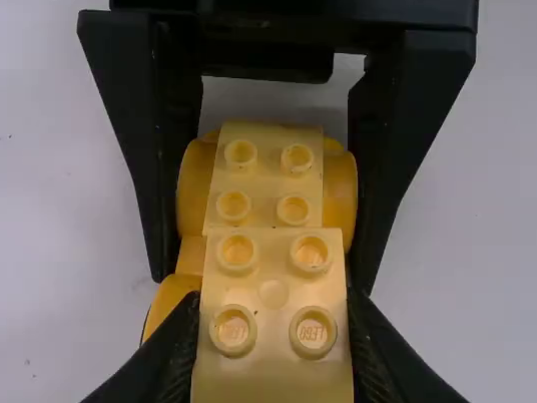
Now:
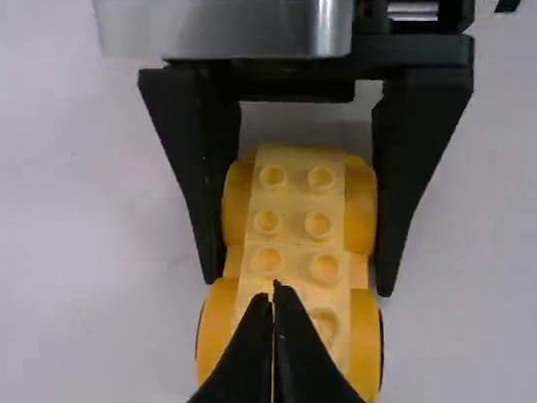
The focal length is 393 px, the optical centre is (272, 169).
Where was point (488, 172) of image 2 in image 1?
[486, 168]
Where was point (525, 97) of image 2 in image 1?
[514, 90]
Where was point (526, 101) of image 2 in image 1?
[515, 95]
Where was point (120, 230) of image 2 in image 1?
[67, 239]
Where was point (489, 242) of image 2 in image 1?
[494, 242]
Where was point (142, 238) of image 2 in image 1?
[96, 249]
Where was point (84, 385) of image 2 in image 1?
out of view
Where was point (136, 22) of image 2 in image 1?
moved
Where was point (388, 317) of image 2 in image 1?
hidden
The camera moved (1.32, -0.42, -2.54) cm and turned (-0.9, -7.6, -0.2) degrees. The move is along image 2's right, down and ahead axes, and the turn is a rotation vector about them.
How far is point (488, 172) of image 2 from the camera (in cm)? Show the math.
In image 1: (486, 168)
Lens distortion: small
With the camera's turn undone = (486, 168) rotated by (0.9, 7.6, 0.2) degrees = (559, 162)
Parallax in x = 559 - 488 = 71 px
Pixels from centre = 559 - 272 = 287 px
Depth = (focal length × move right - pixels from centre × move ahead) / parallax = (393 × 1.32 - 287 × (-2.54)) / 71 = (518.76 - (-728.98)) / 71 = 1247.74 / 71 = 17.6 cm
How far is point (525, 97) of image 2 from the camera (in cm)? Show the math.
In image 1: (514, 90)
Lens distortion: small
With the camera's turn undone = (514, 90) rotated by (0.9, 7.6, 0.2) degrees = (594, 76)
Parallax in x = 594 - 525 = 69 px
Pixels from centre = 594 - 272 = 322 px
Depth = (focal length × move right - pixels from centre × move ahead) / parallax = (393 × 1.32 - 322 × (-2.54)) / 69 = (518.76 - (-817.88)) / 69 = 1336.64 / 69 = 19.4 cm
